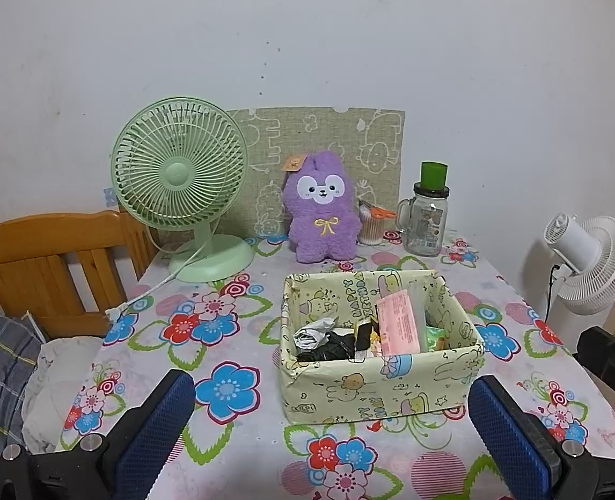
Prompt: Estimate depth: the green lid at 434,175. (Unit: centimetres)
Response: Maybe 57.7 centimetres.

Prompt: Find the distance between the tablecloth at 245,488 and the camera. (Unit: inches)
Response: Its depth is about 9.6 inches.

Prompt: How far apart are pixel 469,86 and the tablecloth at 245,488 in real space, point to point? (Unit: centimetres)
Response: It comes to 82.1 centimetres.

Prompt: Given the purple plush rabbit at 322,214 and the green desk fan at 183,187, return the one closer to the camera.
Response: Should be the green desk fan.

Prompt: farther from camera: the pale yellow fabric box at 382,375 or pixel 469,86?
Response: Pixel 469,86, I'd say.

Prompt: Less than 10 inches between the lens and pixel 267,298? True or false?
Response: False.

